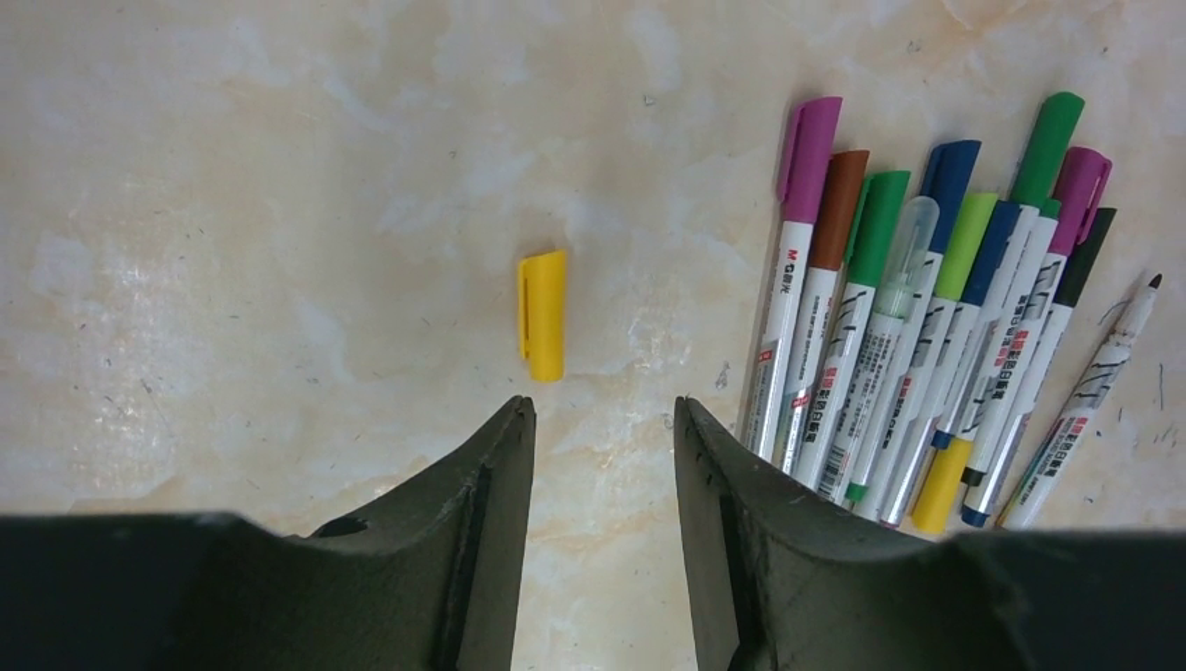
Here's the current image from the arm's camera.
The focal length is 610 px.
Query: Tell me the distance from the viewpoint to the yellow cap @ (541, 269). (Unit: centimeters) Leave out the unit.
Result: 18
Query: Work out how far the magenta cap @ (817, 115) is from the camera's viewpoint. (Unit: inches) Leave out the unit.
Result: 8
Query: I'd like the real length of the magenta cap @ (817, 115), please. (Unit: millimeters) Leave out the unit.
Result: 39
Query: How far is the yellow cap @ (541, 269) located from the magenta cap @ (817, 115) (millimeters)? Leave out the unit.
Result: 103
